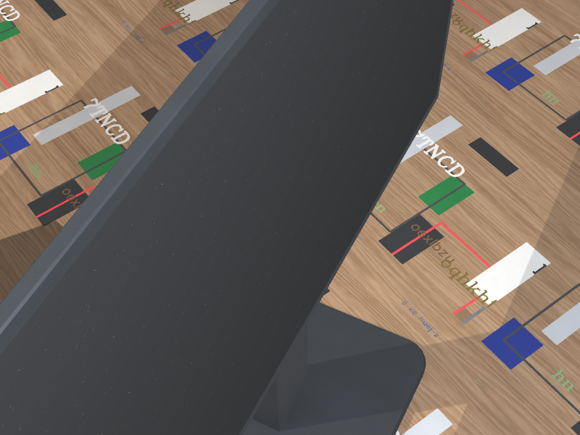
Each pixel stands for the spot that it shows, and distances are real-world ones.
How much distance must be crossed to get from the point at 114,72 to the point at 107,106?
0.06 metres

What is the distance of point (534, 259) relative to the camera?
0.97 meters

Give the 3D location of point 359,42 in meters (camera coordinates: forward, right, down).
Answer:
(0.613, 0.044, -0.110)

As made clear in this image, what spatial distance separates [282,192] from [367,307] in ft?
1.25

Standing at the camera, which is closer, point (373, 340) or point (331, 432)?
point (331, 432)

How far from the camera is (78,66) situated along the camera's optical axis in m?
1.15

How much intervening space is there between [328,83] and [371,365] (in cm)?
37.5

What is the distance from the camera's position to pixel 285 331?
2.301ft

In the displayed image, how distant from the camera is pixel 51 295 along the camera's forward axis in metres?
0.36

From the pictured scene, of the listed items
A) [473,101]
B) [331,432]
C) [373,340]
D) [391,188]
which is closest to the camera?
[331,432]

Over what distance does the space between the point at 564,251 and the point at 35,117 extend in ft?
1.95

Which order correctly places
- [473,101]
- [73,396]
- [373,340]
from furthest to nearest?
[473,101] > [373,340] > [73,396]

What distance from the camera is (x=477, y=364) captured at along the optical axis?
897 millimetres

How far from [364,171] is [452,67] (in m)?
0.44

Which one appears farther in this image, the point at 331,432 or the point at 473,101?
the point at 473,101

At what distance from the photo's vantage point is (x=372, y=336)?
904 millimetres

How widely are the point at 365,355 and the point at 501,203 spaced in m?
0.24

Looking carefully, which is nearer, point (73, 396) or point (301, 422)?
point (73, 396)

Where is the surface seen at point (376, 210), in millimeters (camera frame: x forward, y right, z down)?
(1010, 90, -7)

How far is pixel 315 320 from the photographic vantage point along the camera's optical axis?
3.002ft

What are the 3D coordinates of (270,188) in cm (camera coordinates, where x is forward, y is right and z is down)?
(55.4, -1.1, -1.7)

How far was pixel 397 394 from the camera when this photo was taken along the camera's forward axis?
866 mm

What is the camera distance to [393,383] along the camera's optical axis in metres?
0.87
